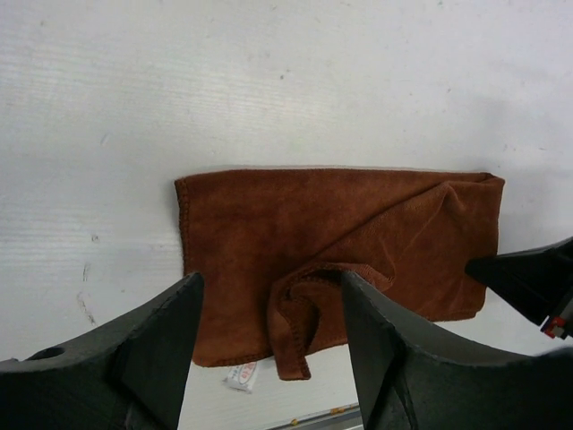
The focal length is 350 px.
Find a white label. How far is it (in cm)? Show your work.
Pixel: (242, 376)
Opposite edges: (237, 390), (244, 364)
Apparent size = sqrt((244 - 237)^2 + (390 - 364)^2) = 27 px
Physical size: about 2.3 cm
Depth = focal length * physical size / apparent size = 350 * 2.3 / 27 = 29.8 cm
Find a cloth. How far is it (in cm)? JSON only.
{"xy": [341, 233], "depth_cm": 29.0}
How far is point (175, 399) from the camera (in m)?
0.109
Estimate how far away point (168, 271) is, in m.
0.242
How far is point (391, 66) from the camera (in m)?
0.281
